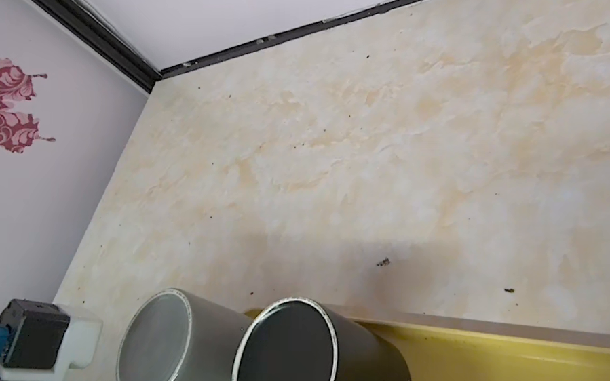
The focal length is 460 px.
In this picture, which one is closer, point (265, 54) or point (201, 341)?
point (201, 341)

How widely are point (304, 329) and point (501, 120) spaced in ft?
0.770

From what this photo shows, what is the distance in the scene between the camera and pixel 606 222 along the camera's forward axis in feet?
0.930

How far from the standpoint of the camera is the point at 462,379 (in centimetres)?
29.1

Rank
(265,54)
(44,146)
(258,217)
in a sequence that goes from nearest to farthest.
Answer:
(258,217), (265,54), (44,146)

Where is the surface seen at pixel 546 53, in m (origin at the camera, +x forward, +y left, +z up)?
(0.374, -0.207, 0.109)

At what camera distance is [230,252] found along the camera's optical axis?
1.657ft

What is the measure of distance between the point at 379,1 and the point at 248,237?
31.9 cm

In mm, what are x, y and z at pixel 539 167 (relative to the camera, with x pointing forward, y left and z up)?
(331, -179, 17)

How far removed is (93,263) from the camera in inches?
26.43

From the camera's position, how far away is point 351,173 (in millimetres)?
450

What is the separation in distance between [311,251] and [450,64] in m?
0.216

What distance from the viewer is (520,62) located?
1.267 ft

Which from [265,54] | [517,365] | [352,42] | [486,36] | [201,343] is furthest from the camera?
[265,54]

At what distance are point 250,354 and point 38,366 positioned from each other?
116mm

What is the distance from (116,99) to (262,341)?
677mm

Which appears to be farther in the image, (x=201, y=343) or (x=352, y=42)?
(x=352, y=42)

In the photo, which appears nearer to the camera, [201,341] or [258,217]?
[201,341]

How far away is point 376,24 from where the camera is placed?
537mm

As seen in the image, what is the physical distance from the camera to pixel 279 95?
1.928 feet

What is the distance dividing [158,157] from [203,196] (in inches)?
6.09

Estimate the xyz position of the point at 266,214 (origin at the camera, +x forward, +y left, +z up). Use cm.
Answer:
(49.8, 4.0, -2.5)

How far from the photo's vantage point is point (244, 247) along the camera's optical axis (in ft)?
1.628
